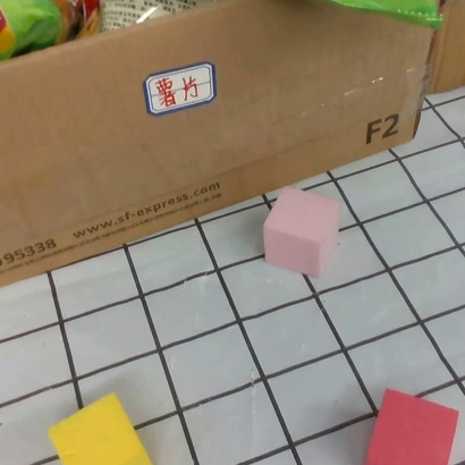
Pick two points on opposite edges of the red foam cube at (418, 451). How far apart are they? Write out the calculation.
Actual size ≈ 3.6 cm
Endpoints: (371, 437), (449, 460)
Size in pixels = sqrt((449 - 371)^2 + (460 - 437)^2) = 81 px
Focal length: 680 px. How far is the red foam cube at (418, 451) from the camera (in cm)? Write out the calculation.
Depth = focal length * actual size / size in pixels = 680 * 3.6 / 81 = 30.2 cm
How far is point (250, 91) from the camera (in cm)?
38.1
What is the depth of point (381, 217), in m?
0.449
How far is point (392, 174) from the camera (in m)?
0.472
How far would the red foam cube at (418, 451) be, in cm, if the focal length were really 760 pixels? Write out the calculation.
Depth = focal length * actual size / size in pixels = 760 * 3.6 / 81 = 33.8 cm
